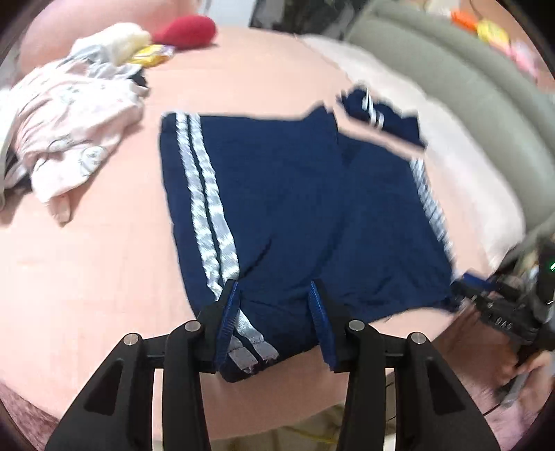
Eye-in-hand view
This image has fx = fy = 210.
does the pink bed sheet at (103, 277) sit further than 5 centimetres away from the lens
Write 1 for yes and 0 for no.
1
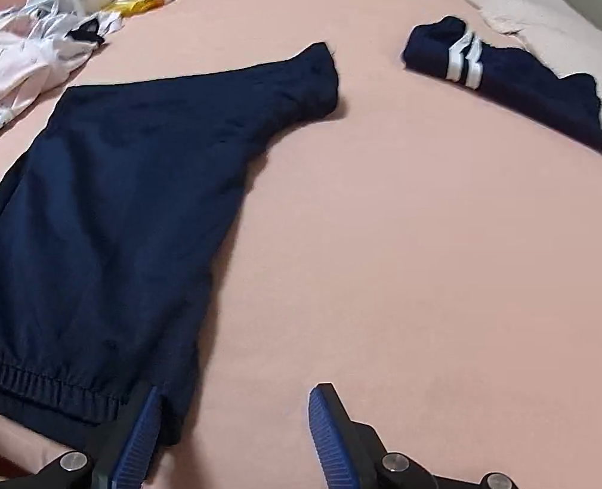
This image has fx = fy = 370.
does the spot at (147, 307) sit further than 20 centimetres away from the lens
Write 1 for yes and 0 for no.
0
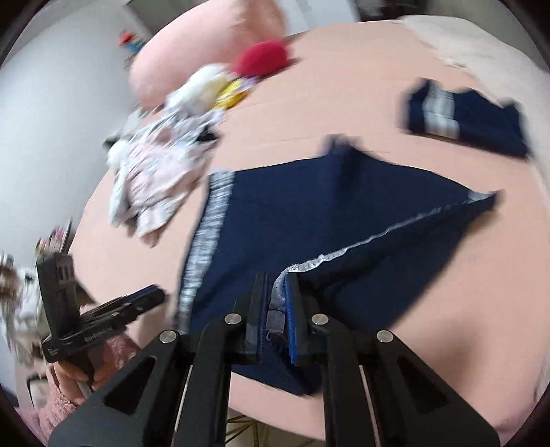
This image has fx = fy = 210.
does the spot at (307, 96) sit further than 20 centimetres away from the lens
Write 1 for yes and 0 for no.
1
